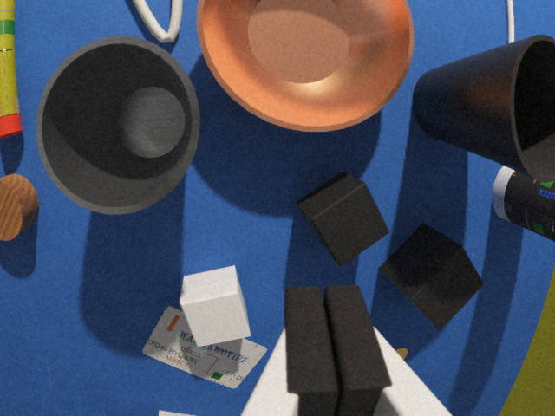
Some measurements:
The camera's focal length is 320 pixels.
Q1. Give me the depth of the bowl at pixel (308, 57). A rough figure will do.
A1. 0.18 metres

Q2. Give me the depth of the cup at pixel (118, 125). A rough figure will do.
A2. 0.17 metres

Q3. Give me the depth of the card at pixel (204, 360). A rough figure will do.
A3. 0.23 metres

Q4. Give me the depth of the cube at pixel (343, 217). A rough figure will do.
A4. 0.18 metres

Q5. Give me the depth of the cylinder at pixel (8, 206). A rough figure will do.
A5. 0.15 metres

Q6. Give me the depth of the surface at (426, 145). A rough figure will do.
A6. 0.21 metres

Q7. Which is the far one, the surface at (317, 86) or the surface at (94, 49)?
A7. The surface at (317, 86)

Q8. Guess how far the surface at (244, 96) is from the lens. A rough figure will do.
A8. 0.16 metres

